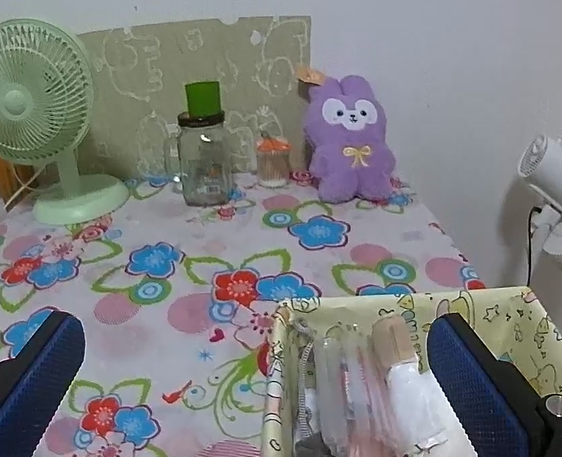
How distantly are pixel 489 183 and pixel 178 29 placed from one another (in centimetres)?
69.7

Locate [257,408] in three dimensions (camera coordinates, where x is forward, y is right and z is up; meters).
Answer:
(0.313, -0.018, -0.145)

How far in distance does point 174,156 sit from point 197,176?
161 millimetres

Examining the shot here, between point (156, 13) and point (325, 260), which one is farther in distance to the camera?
point (156, 13)

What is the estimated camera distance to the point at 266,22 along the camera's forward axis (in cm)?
64.6

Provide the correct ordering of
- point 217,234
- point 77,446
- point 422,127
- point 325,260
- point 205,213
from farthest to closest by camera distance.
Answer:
point 422,127, point 205,213, point 217,234, point 325,260, point 77,446

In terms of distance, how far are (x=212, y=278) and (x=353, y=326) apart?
23.1cm

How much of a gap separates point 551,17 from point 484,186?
404 millimetres

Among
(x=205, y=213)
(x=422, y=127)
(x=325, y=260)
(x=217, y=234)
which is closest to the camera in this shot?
(x=325, y=260)

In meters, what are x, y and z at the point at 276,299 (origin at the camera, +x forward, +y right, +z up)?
(0.438, -0.004, -0.076)

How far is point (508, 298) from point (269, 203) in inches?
16.80

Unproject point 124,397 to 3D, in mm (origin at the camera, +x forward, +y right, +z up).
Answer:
(316, -130, -146)

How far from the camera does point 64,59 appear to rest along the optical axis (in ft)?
1.49

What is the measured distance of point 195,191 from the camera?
2.063 ft

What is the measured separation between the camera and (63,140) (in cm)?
51.7

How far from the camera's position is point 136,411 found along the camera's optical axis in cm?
30.4

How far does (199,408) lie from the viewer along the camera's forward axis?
1.022 ft

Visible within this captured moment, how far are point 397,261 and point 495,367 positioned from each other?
0.42 m

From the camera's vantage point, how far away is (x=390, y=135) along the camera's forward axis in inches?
29.75

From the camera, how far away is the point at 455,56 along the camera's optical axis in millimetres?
688

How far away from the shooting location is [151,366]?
350 millimetres

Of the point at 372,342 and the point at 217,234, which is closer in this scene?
the point at 372,342

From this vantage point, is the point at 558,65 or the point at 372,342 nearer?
the point at 372,342
